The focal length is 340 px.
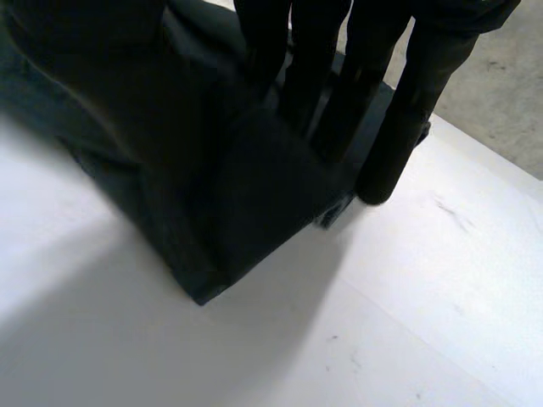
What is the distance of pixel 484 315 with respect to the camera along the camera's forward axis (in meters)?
0.193

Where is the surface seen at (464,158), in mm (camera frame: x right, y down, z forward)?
(259, -55, 439)

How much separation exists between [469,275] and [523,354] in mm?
51

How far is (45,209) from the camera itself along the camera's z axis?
4.80 inches

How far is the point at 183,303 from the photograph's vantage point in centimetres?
11.9

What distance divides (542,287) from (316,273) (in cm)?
21.2

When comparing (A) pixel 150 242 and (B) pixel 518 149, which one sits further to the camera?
(B) pixel 518 149

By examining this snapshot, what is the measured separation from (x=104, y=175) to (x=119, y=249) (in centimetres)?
3.7

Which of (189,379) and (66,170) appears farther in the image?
(66,170)

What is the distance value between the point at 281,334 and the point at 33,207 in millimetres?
103

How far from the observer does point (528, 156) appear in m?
0.566

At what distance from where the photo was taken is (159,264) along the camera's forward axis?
12.5 cm

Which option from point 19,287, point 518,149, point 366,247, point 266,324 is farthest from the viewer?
point 518,149

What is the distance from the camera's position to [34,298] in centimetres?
9.9

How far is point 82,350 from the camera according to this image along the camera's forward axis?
0.094 meters

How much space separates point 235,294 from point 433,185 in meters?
0.250

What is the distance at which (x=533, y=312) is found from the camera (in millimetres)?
219

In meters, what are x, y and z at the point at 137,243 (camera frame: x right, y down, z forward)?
(-0.050, 0.016, 0.128)

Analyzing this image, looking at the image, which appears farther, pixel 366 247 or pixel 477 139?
pixel 477 139

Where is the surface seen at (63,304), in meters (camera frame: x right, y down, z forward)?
(-0.062, 0.032, 0.101)

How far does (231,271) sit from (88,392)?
5.5 centimetres

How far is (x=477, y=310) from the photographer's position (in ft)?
0.635

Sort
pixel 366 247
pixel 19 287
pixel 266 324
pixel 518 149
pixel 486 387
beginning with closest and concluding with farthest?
pixel 19 287 < pixel 266 324 < pixel 486 387 < pixel 366 247 < pixel 518 149
